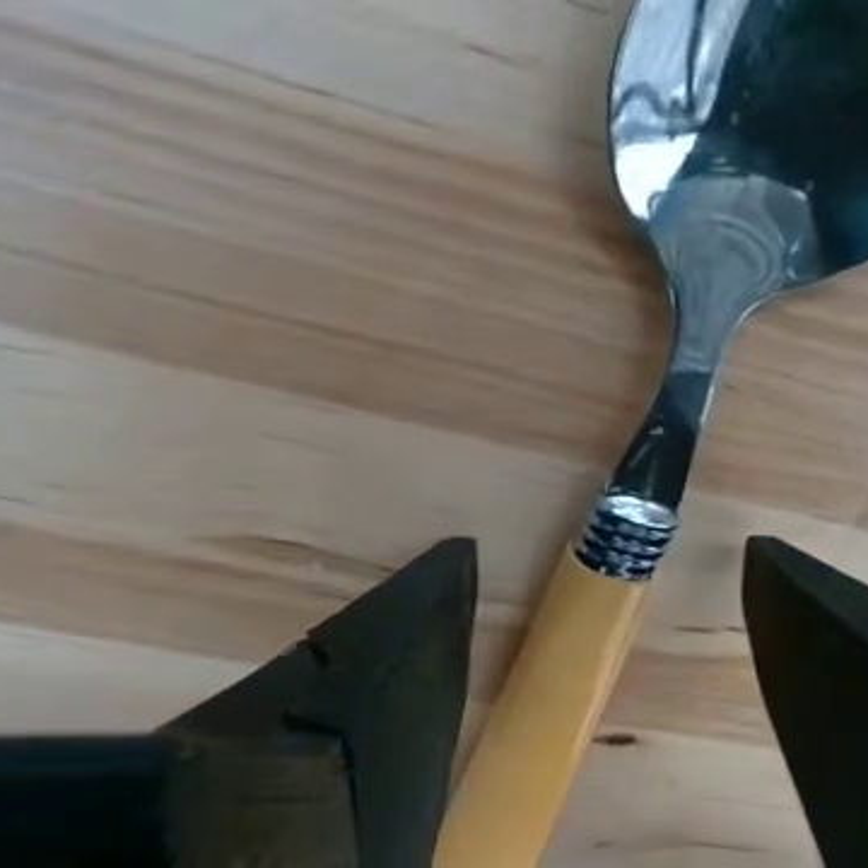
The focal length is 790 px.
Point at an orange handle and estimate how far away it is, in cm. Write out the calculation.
Pixel: (565, 688)
Opposite edges: (492, 704), (587, 745)
Apparent size = √((587 − 492)² + (745 − 704)²) = 103 px
Physical size ≈ 1.5 cm
Depth = focal length × physical size ÷ apparent size = 790 × 1.5 ÷ 103 = 11.5 cm
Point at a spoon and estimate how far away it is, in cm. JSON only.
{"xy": [685, 411], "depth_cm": 9.5}
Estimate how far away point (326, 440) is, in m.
0.10
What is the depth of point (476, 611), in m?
0.10
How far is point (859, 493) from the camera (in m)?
0.11
